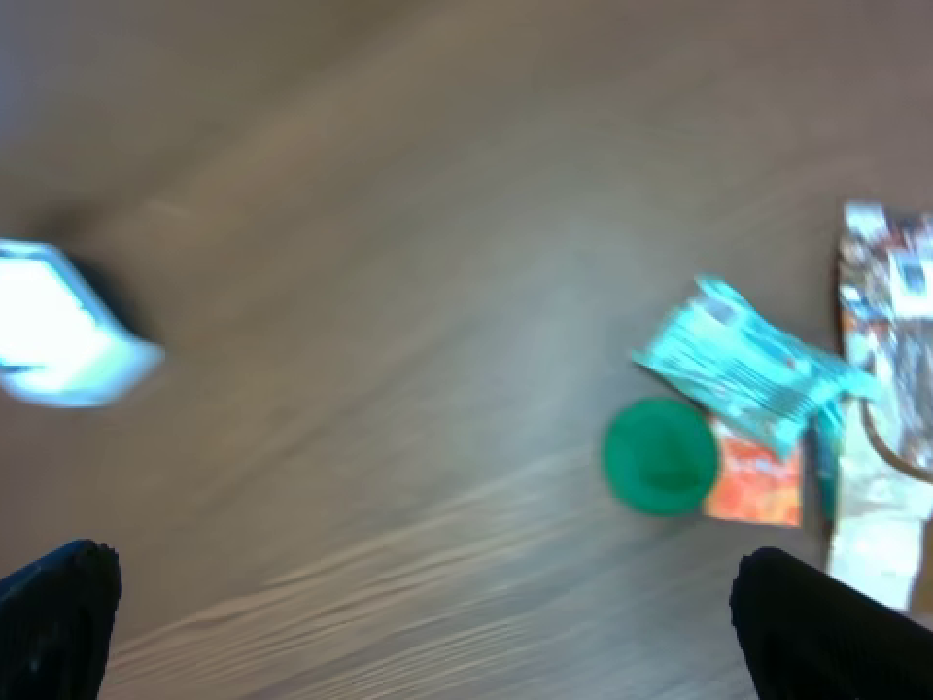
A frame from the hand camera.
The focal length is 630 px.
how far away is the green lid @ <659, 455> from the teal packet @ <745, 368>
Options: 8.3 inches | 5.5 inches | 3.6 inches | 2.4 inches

3.6 inches

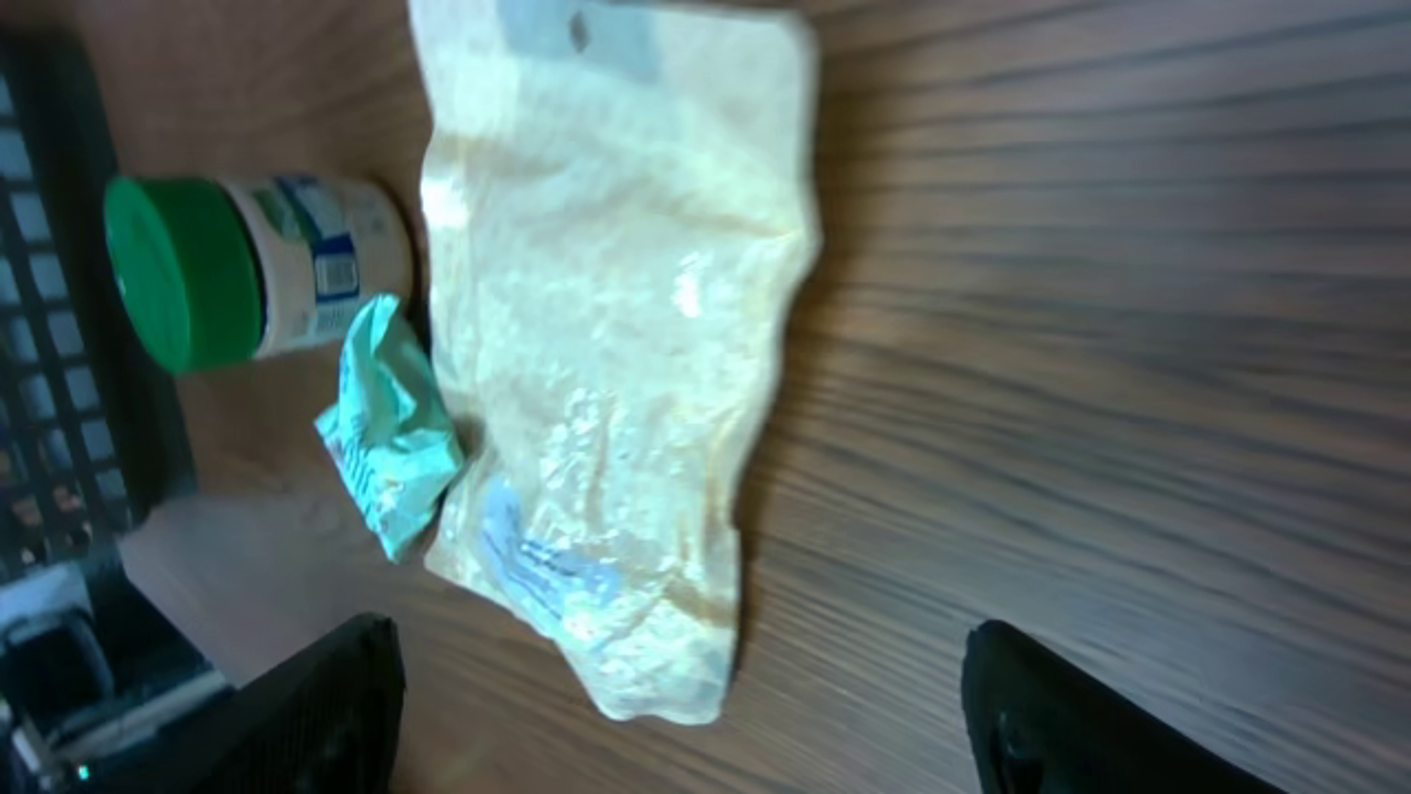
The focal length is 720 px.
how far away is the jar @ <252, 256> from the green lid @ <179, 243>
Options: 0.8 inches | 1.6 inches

0.8 inches

